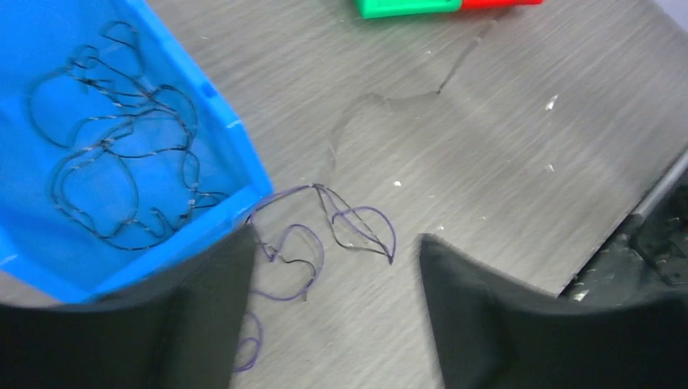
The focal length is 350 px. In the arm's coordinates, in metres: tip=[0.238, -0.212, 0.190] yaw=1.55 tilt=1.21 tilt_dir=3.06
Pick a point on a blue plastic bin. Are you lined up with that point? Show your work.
Blue plastic bin: pixel (58, 257)
Going straight down, the gripper lands at: (305, 279)
Error right in the image ≈ -0.201 m
Error up in the image ≈ 0.013 m
Image right, in the arm's axes = (cos(yaw), sin(yaw)) = (cos(1.55), sin(1.55)) = (0.021, 1.000)
Image up, in the arm's axes = (-sin(yaw), cos(yaw)) = (-1.000, 0.021)
Move = error right · image right + error up · image up = -0.201 · (0.021, 1.000) + 0.013 · (-1.000, 0.021) = (-0.017, -0.201) m
Target = tip + move = (0.238, -0.212) + (-0.017, -0.201) = (0.221, -0.413) m
Length of the move = √((-0.017)² + (-0.201)²) = 0.202 m
Lined up (within 0.02 m)? 0.202 ≥ 0.02, so no
